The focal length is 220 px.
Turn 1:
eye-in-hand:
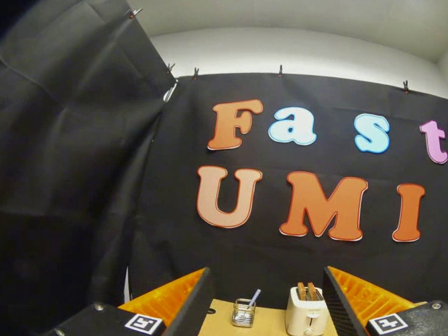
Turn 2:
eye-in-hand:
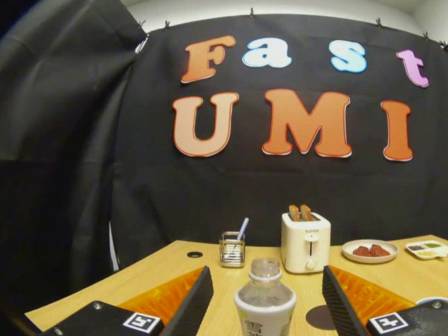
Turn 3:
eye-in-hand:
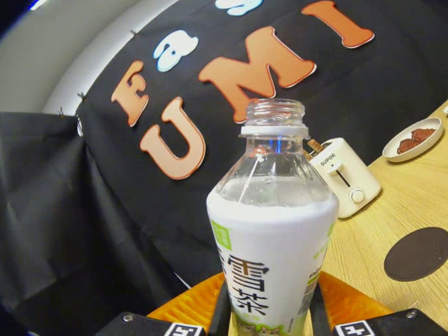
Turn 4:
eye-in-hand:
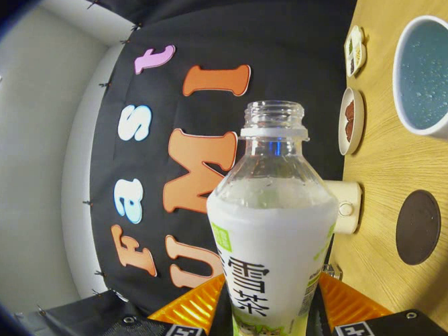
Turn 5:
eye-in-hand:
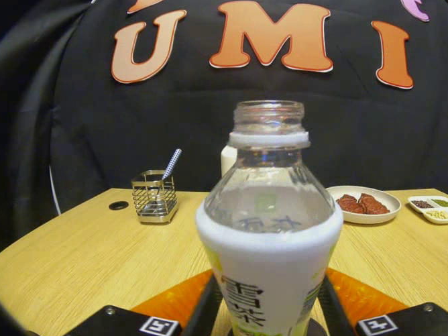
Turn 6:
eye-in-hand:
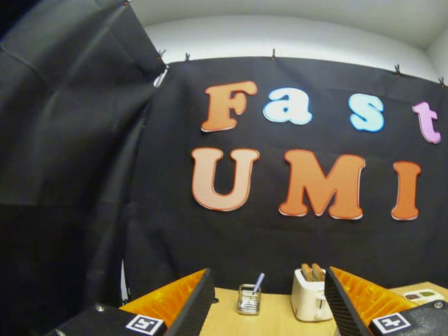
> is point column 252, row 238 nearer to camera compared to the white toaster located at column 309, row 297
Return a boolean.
False
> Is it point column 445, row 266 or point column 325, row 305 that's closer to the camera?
Point column 325, row 305
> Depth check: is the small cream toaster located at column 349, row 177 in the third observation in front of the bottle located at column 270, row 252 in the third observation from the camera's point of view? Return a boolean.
False
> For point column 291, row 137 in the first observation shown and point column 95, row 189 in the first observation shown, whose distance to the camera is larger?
Point column 291, row 137 in the first observation shown
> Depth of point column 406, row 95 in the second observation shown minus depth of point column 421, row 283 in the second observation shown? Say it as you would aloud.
Four hundred thirty-three millimetres
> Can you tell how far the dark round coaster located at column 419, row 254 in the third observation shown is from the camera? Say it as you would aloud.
One hundred forty-one millimetres
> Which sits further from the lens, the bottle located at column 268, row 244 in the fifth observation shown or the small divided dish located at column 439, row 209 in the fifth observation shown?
The small divided dish
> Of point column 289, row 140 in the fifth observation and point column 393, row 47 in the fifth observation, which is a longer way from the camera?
Point column 393, row 47 in the fifth observation
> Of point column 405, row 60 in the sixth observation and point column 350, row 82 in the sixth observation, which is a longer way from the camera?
Point column 405, row 60 in the sixth observation
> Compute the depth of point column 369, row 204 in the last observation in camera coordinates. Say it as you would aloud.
Seven hundred thirty-nine millimetres
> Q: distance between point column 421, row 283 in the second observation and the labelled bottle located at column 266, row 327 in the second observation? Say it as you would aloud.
Four hundred thirty-eight millimetres
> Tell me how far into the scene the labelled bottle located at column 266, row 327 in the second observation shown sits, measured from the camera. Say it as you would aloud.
One hundred fifty-three millimetres
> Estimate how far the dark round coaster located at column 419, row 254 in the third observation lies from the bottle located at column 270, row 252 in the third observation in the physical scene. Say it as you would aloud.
Two hundred one millimetres
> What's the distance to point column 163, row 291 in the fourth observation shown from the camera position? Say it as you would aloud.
Nine hundred two millimetres
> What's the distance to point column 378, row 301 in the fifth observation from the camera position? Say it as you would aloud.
Seventy millimetres
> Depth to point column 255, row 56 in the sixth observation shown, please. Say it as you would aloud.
One thousand one hundred fifty-six millimetres
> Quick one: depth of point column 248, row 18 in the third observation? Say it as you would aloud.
Six hundred eighty-eight millimetres
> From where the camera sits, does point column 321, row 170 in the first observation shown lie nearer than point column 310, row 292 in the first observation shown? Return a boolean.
False
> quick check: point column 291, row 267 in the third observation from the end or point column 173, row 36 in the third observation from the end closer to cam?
Point column 291, row 267 in the third observation from the end
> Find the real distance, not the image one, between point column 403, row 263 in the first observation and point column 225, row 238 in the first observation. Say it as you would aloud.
Seven hundred ninety-five millimetres
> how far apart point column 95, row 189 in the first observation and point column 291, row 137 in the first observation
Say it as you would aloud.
Nine hundred millimetres
